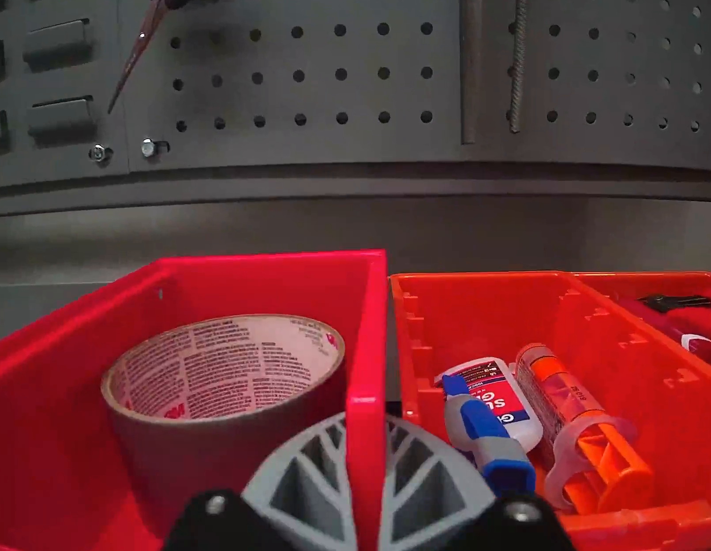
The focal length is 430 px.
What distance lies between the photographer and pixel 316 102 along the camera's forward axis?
0.852 ft

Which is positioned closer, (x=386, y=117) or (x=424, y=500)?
(x=424, y=500)

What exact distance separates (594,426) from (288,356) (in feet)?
0.407

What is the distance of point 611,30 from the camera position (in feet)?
0.784

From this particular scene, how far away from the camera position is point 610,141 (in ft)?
0.835

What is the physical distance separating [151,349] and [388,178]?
0.172 metres

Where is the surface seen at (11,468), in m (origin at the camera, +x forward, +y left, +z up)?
(0.106, 0.099, -0.054)

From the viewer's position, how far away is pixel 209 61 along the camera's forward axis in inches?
10.10

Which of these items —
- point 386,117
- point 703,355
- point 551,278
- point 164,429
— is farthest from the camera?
point 386,117

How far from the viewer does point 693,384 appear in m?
0.123

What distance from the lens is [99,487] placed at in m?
0.138

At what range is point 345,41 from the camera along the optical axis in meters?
0.251

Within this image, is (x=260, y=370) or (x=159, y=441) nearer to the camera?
(x=159, y=441)

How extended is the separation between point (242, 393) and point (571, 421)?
0.446ft

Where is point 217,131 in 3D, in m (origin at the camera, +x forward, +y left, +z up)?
(0.267, 0.086, 0.090)

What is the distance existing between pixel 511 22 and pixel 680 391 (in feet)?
0.727

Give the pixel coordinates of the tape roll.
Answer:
[153, 417]

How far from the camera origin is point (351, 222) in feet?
1.273
